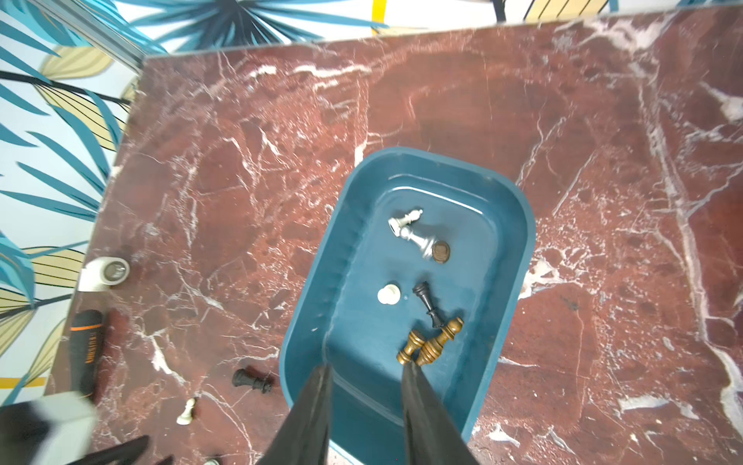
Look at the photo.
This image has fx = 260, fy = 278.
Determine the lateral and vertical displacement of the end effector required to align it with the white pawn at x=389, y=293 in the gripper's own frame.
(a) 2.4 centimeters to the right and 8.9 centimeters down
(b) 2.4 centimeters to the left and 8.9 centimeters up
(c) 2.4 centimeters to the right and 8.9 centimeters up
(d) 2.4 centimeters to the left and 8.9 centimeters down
(a) 2.4 centimeters to the right and 8.9 centimeters down

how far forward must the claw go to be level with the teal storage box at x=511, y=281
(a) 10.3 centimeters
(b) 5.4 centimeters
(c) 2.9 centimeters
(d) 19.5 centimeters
(a) 10.3 centimeters

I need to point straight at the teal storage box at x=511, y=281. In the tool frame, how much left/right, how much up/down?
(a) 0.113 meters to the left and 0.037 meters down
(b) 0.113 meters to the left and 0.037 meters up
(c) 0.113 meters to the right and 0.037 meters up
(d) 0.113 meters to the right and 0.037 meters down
(d) 0.113 meters to the right and 0.037 meters down

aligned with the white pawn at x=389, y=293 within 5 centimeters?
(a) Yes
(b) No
(b) No

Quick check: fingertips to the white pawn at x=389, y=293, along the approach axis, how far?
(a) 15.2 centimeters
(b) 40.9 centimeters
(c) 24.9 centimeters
(a) 15.2 centimeters

